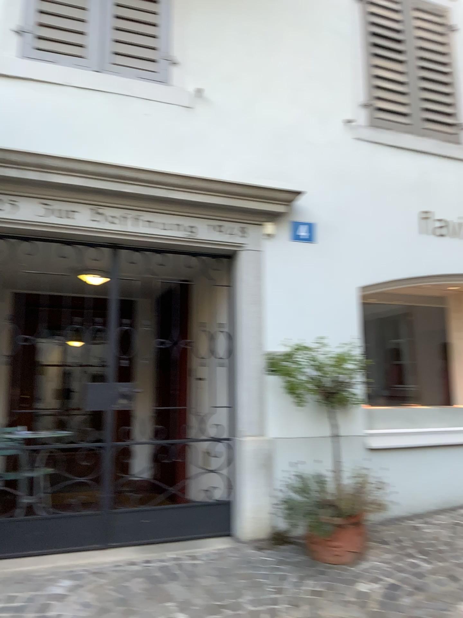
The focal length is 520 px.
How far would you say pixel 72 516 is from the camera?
124 inches

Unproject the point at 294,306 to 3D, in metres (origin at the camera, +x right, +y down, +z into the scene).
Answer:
(0.46, 0.03, 3.69)

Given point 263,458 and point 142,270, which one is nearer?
point 263,458

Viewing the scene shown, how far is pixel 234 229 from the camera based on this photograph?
11.8 feet

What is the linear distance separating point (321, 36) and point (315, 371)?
9.03ft

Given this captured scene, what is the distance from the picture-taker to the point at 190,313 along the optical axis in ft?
16.3

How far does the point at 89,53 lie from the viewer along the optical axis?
11.6 ft

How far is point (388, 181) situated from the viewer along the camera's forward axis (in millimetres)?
4117

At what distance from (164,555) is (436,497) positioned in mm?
2031

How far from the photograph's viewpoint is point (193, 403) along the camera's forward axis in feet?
15.9

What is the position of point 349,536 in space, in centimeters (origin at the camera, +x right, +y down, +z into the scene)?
(69, 135, 297)

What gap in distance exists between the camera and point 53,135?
3.35 meters

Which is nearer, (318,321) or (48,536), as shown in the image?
(48,536)

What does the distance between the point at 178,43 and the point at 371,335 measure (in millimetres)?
2570

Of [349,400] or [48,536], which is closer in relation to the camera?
[48,536]

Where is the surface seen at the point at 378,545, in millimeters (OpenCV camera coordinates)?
(945, 1550, 3291)

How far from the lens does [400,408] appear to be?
12.9 feet

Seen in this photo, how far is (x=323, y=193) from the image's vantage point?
12.8ft

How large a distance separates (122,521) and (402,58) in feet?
13.8

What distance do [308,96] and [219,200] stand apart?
1.25 meters

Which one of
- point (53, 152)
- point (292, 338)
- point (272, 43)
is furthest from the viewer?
point (272, 43)

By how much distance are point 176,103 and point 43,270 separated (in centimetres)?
183

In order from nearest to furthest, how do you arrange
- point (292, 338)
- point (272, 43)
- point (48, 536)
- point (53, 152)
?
point (48, 536), point (53, 152), point (292, 338), point (272, 43)
